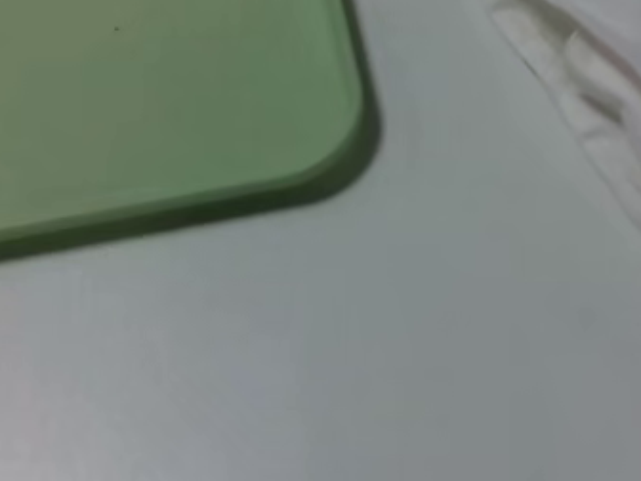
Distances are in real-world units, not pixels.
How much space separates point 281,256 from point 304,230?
1.2 centimetres

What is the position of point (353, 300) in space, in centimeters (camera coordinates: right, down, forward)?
(1.1, 1.9, 36.9)

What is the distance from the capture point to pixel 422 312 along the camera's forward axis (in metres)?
0.366

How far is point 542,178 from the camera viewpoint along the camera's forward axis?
385mm

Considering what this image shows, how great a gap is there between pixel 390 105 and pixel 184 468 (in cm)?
14.3

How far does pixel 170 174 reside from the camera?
39.1cm

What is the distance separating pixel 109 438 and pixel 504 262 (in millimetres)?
134

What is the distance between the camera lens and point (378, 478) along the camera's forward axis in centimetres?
34.2

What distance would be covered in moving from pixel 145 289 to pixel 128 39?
0.325ft

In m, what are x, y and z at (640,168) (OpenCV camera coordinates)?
(0.106, -0.024, 0.377)

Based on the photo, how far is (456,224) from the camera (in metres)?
0.380

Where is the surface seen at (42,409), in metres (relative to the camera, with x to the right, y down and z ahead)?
(-0.084, 0.051, 0.361)

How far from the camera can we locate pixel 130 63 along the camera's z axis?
1.364 ft

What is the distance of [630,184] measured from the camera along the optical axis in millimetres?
376

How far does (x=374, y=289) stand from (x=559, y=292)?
2.33 inches

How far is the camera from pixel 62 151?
1.313ft

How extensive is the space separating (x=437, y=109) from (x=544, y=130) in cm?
3.8

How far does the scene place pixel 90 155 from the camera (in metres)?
0.399
